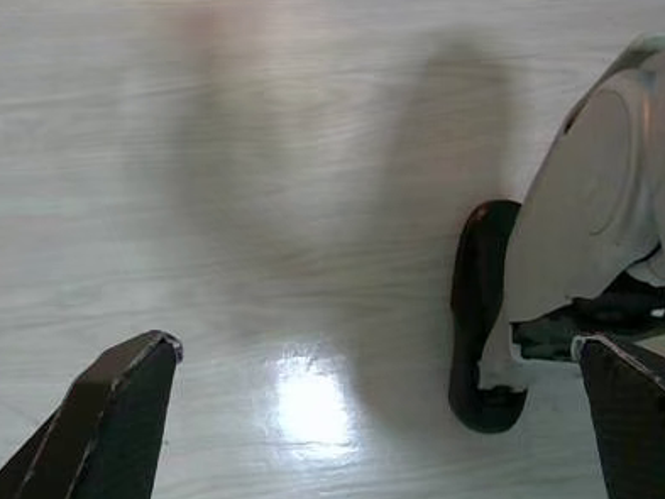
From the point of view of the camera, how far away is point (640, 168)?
231 millimetres

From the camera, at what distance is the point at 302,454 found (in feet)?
1.906

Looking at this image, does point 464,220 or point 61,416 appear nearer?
point 61,416

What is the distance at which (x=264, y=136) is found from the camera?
0.584 m

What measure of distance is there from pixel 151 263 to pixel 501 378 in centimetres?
29.5

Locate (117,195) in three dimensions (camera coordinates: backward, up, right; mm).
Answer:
(-577, 45, -181)

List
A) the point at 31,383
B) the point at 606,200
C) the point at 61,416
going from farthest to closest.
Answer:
the point at 31,383 → the point at 606,200 → the point at 61,416

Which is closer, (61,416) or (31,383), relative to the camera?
(61,416)

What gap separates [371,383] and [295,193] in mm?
172

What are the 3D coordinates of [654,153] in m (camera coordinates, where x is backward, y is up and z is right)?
(-0.224, 0.031, 0.104)

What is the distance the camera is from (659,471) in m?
0.086

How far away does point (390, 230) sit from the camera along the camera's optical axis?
584 mm

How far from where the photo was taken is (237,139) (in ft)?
1.914

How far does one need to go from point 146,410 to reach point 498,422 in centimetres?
50.2

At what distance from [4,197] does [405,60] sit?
35.8 centimetres

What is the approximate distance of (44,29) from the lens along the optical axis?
58.2 cm

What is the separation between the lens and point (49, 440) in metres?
0.077

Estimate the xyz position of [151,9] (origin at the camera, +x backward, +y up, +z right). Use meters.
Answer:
(-0.587, 0.206, -0.155)

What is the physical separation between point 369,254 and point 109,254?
21.8 cm

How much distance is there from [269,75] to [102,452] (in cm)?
53.8

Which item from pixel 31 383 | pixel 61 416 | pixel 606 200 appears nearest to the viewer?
pixel 61 416

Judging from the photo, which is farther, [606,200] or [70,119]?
[70,119]

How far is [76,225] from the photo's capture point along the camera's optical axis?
574 millimetres
